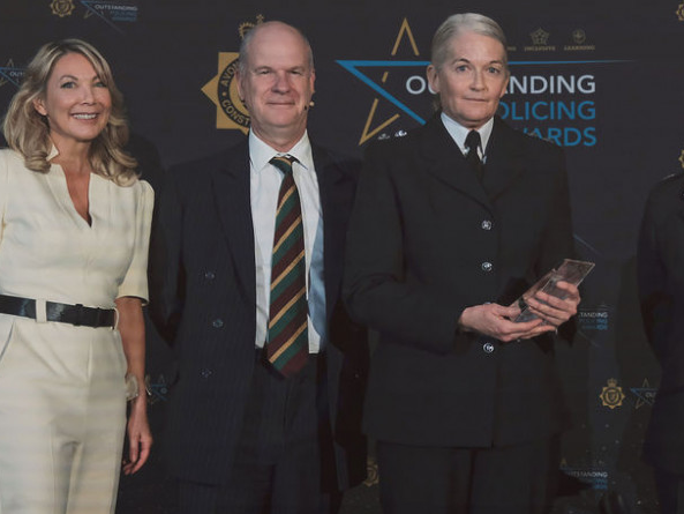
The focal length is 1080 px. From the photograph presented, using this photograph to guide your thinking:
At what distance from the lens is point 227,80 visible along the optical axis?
131 inches

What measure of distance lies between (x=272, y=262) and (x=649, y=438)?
90 centimetres

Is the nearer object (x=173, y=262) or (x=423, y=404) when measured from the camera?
(x=423, y=404)

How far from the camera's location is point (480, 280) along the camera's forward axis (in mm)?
2088

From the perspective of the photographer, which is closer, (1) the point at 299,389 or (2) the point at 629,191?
(1) the point at 299,389

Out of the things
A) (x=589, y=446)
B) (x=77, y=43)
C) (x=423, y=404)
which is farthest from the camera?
(x=589, y=446)

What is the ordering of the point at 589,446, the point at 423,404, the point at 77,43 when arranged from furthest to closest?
the point at 589,446
the point at 77,43
the point at 423,404

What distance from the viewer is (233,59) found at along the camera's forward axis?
3322mm

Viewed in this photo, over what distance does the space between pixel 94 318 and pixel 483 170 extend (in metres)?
0.87

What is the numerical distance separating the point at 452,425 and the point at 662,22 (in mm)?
1815

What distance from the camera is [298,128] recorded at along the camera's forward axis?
2.45 meters

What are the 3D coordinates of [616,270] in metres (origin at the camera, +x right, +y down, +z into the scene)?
(0.83, 0.04, 3.23)

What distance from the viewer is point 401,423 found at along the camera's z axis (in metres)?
2.06

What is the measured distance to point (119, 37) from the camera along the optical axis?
3.33 m

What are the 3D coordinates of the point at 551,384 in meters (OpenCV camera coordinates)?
(0.41, 0.25, 2.11)

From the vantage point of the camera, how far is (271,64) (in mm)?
2384

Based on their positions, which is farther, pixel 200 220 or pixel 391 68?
pixel 391 68

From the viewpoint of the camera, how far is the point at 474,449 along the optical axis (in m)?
2.05

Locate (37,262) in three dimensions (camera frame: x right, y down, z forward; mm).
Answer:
(-632, 11, 2274)

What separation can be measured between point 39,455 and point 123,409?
8.6 inches

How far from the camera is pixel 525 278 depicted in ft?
7.00

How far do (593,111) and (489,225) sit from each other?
135cm

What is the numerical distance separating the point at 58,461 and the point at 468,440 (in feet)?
2.76
